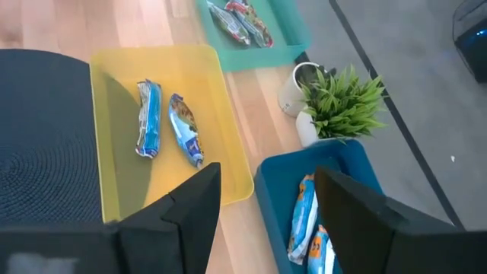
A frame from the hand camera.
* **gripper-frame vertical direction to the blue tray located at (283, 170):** down
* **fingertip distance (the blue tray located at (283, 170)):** 12.4 inches
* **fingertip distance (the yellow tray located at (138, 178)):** 12.0 inches
